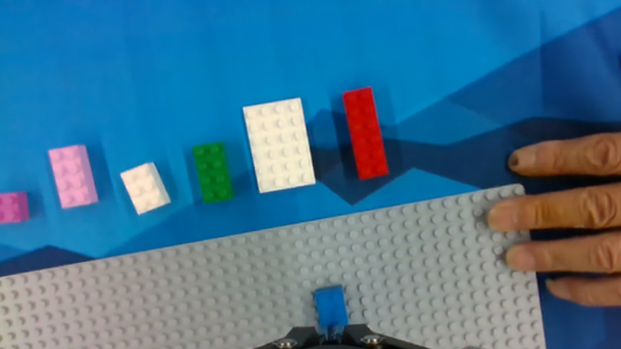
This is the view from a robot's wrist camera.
Of the small green plastic Lego brick at (210, 153) and the white block at (276, 123), the narrower object in reality is the small green plastic Lego brick.
In image terms, the vertical direction the small green plastic Lego brick at (210, 153) must move to reach the blue cloth at (128, 77) is up.
Relative to the blue cloth at (128, 77), the white block at (276, 123) is, in the camera's directions, 8.6 centimetres right, 2.7 centimetres down and 0.2 centimetres back.
To reach the horizontal middle of the picture, the small green plastic Lego brick at (210, 153) must slide right.
